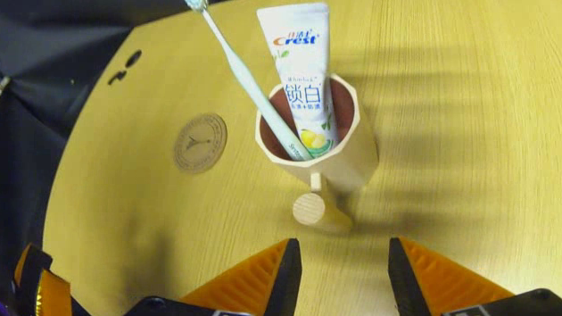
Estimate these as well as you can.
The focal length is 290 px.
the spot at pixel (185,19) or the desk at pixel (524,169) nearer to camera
desk at pixel (524,169)

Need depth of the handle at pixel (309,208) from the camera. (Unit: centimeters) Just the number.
17.9

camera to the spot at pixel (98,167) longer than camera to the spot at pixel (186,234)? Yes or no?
Yes

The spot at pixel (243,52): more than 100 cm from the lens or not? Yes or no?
No

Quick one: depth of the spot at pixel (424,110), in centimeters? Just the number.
26.4

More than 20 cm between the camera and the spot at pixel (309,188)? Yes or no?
Yes

